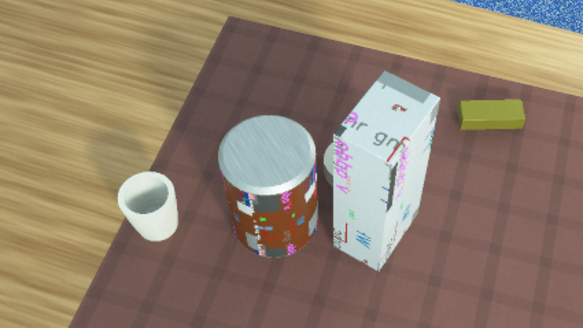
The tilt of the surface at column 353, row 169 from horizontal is 90 deg.
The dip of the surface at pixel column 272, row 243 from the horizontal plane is 90 deg.
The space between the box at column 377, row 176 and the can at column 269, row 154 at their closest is 2 centimetres.
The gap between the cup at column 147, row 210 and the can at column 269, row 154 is 4 centimetres.
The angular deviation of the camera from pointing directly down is 34 deg.
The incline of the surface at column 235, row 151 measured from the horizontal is 0 deg.
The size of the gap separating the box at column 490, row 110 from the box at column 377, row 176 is 10 centimetres.
